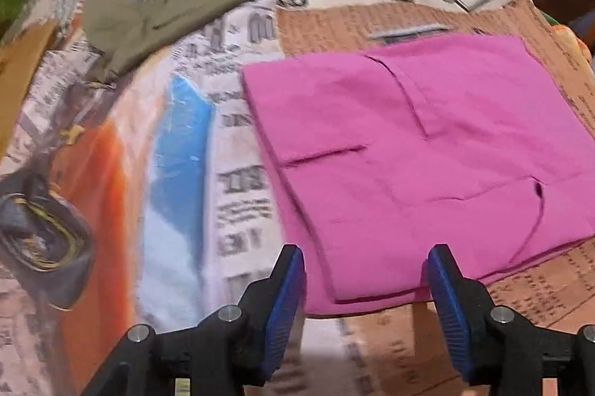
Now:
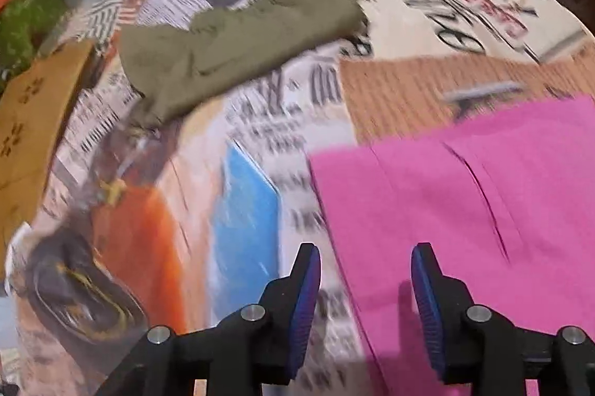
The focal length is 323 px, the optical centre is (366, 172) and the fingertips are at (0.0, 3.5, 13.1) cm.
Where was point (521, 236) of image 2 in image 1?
[441, 123]
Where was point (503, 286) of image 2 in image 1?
[422, 158]
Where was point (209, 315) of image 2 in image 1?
[144, 206]
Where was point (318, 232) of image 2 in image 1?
[247, 127]
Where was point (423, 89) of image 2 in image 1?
[352, 30]
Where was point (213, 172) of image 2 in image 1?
[158, 96]
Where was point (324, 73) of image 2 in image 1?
[261, 19]
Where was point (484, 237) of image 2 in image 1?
[402, 119]
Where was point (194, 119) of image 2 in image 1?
[145, 65]
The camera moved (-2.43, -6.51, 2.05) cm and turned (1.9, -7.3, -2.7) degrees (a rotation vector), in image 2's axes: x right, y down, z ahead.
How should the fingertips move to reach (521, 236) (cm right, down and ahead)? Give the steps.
Match in image 1: (441, 123)
Lens distortion: too large to triangulate
Estimated depth ≈ 19.9 cm
Right of the camera ≈ 10.6 cm
Down from the camera ≈ 4.4 cm
Offset = (right, down, depth) - fingertips = (10.6, 4.4, 19.9) - (0.0, 3.5, 13.1) = (10.6, 0.9, 6.8) cm
Would closing now pinch that exact spot? no
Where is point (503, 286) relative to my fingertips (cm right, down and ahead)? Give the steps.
Match in image 1: (422, 158)
Lens distortion: too large to triangulate
Estimated depth ≈ 17.1 cm
Right of the camera ≈ 8.2 cm
Down from the camera ≈ 6.8 cm
Offset = (right, down, depth) - fingertips = (8.2, 6.8, 17.1) - (0.0, 3.5, 13.1) = (8.2, 3.3, 4.0) cm
Would closing now pinch that exact spot? no
